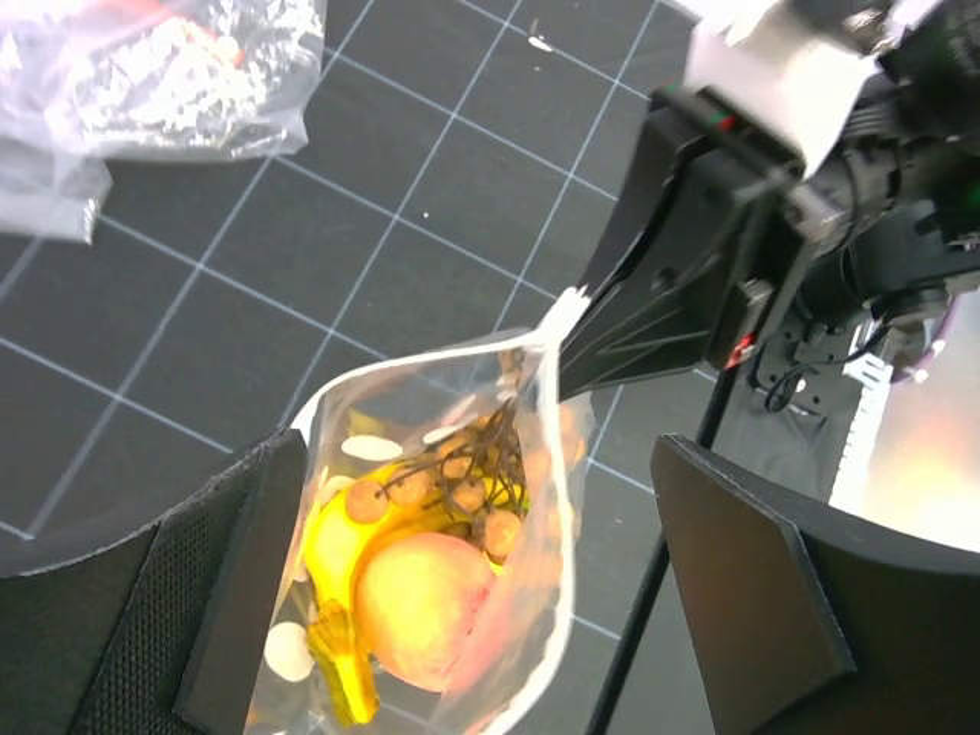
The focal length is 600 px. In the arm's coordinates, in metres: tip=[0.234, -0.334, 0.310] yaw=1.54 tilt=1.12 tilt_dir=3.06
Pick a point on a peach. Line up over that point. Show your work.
Peach: at (421, 605)
Going straight down, the gripper lands at: (442, 481)
Error right in the picture: about -0.009 m
Error up in the picture: about -0.060 m
Picture right, in the arm's axes = (cos(yaw), sin(yaw)) = (cos(1.54), sin(1.54)) = (0.031, 1.000)
Picture up, in the arm's axes = (-sin(yaw), cos(yaw)) = (-1.000, 0.031)
Move = error right * picture right + error up * picture up = -0.009 * (0.031, 1.000) + (-0.060) * (-1.000, 0.031) = (0.060, -0.011) m
Goal = tip + move = (0.234, -0.334) + (0.060, -0.011) = (0.294, -0.345) m
Length of the move = sqrt(0.060^2 + (-0.011)^2) = 0.061 m
Already lined up (within 0.02 m)? 0.061 >= 0.02, so no
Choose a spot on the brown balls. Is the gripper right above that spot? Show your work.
Brown balls: at (460, 483)
Going straight down, the gripper lands at: (442, 481)
Error right in the picture: about 0.009 m
Error up in the picture: about -0.001 m
Picture right, in the arm's axes = (cos(yaw), sin(yaw)) = (cos(1.54), sin(1.54)) = (0.031, 1.000)
Picture up, in the arm's axes = (-sin(yaw), cos(yaw)) = (-1.000, 0.031)
Move = error right * picture right + error up * picture up = 0.009 * (0.031, 1.000) + (-0.001) * (-1.000, 0.031) = (0.001, 0.009) m
Goal = tip + move = (0.234, -0.334) + (0.001, 0.009) = (0.235, -0.325) m
Length of the move = sqrt(0.001^2 + 0.009^2) = 0.009 m
Lined up (within 0.02 m)? 0.009 < 0.02, so yes
